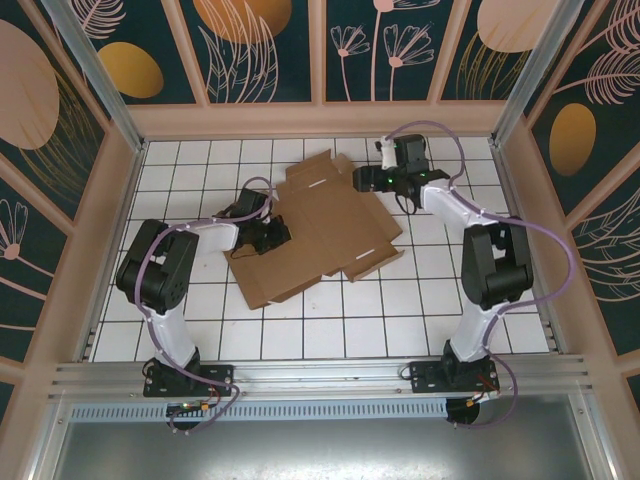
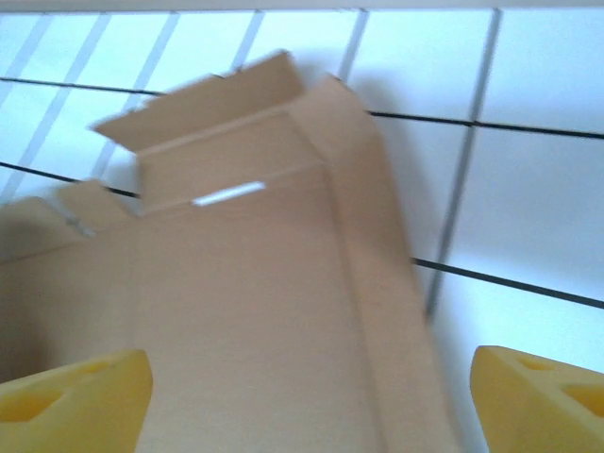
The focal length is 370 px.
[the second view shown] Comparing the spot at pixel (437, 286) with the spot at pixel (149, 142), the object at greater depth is the spot at pixel (149, 142).
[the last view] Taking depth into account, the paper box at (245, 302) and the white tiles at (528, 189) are seven inches apart.
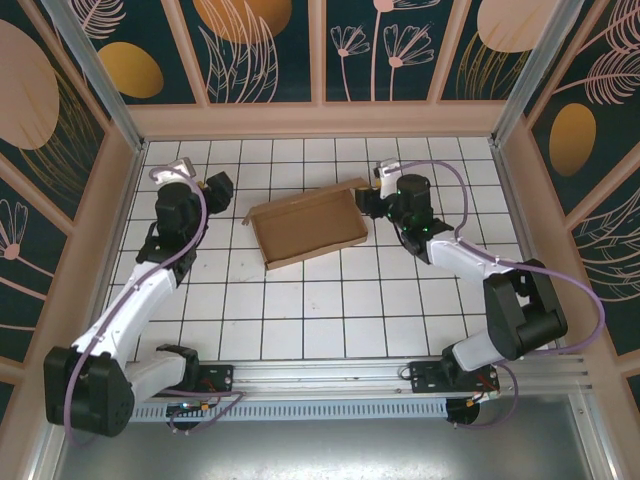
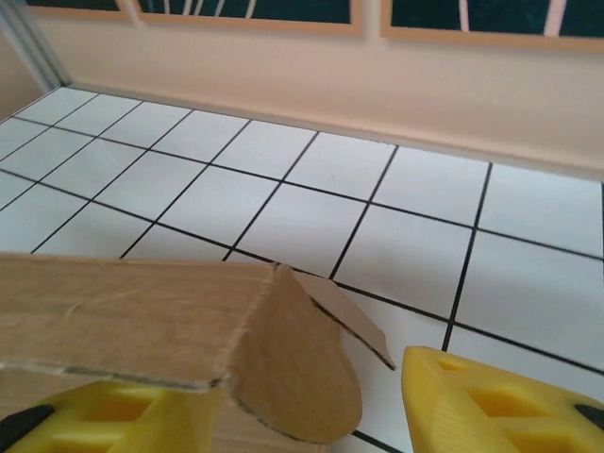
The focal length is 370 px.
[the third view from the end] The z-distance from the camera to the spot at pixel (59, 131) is fifteen inches.
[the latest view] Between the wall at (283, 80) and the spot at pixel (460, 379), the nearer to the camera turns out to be the spot at pixel (460, 379).
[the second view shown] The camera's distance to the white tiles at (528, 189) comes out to nine inches.
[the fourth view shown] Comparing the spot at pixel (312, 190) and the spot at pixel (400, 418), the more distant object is the spot at pixel (312, 190).
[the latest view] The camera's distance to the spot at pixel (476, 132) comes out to sixteen inches.
